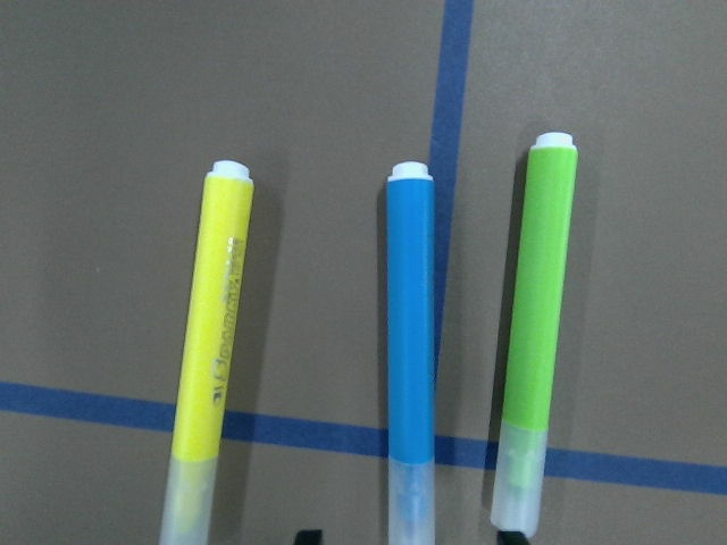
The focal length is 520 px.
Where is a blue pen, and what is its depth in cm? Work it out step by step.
Location: (410, 187)
Endpoints: (389, 353), (433, 353)
Size in the image = 433 − 389 = 44 px
True size ≈ 1.4 cm
Depth = focal length × true size ÷ size in the image = 520 × 1.4 ÷ 44 = 16.5 cm
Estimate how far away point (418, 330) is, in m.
0.17
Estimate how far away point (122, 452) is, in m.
0.18
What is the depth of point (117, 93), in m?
0.18
